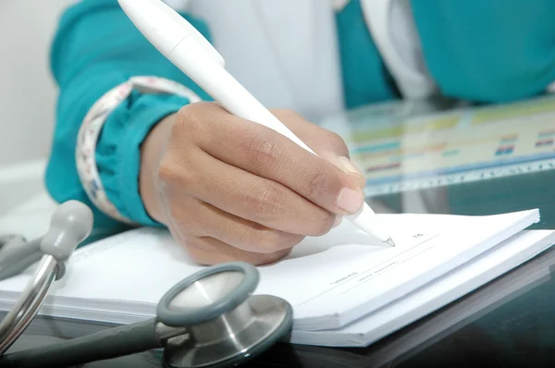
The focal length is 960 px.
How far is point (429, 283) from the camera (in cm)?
35.1
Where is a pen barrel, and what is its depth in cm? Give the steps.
Location: (226, 87)
Edge pixels: (174, 48), (314, 153)
Apparent size = sqrt((314 - 174)^2 + (153 - 48)^2) = 175 px
Actual size ≈ 7.1 cm
Distance = focal length * actual size / apparent size = 960 * 7.1 / 175 = 38.9 cm
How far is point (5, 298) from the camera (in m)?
0.428
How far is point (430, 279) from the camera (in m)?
0.348
